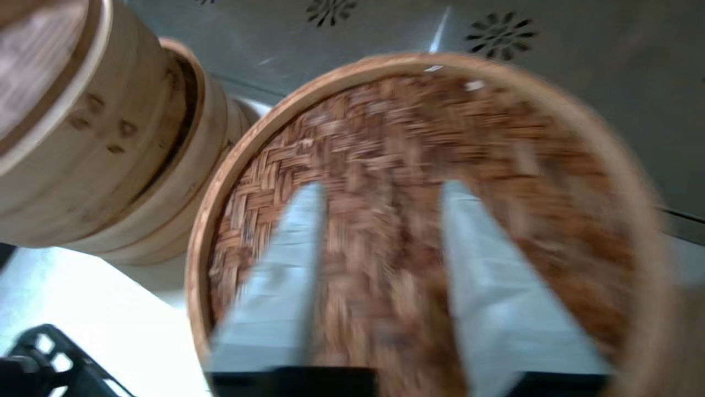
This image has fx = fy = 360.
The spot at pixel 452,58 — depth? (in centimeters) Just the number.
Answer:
23.2
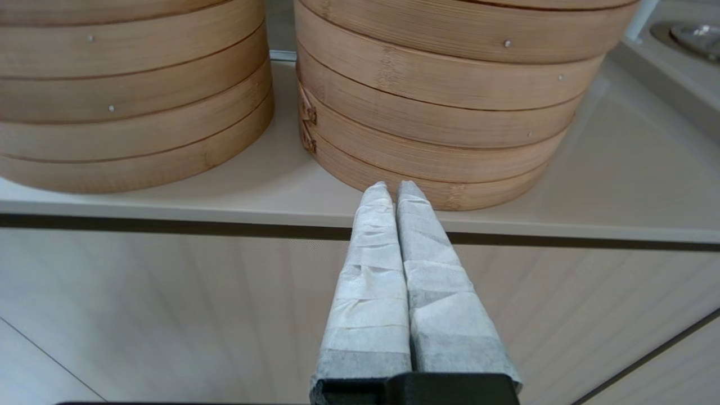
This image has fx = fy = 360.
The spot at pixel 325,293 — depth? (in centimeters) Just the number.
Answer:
38.9
